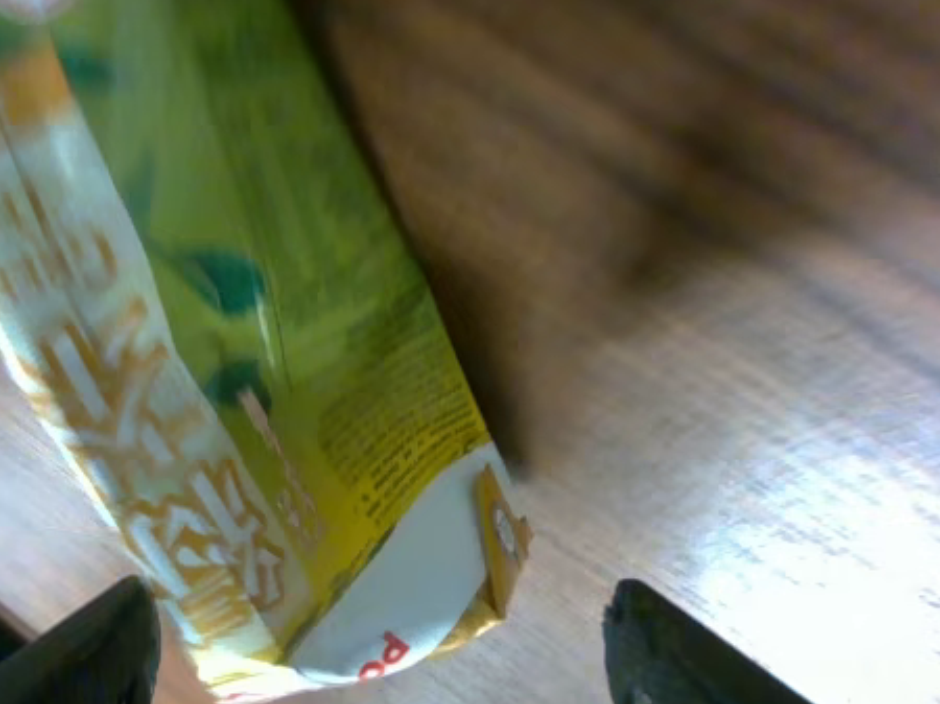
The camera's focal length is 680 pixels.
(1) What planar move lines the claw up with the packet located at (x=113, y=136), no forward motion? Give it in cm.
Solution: left: 3.2 cm, then up: 6.2 cm
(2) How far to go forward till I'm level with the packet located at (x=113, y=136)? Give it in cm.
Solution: about 1.5 cm
